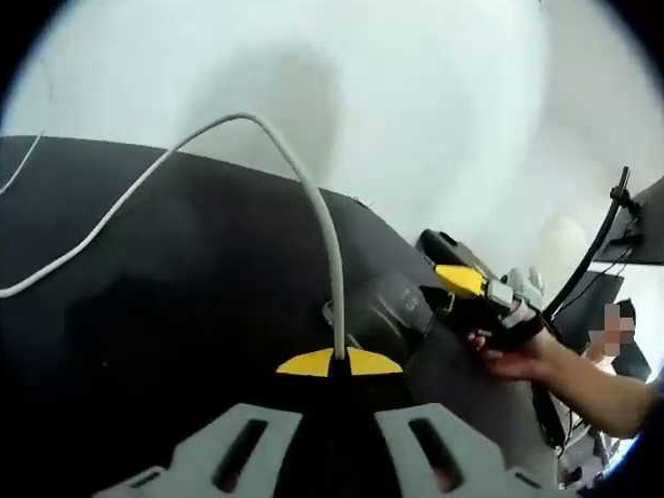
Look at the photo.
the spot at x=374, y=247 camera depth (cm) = 33.3
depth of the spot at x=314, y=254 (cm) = 23.0
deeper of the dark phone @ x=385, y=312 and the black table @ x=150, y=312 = dark phone
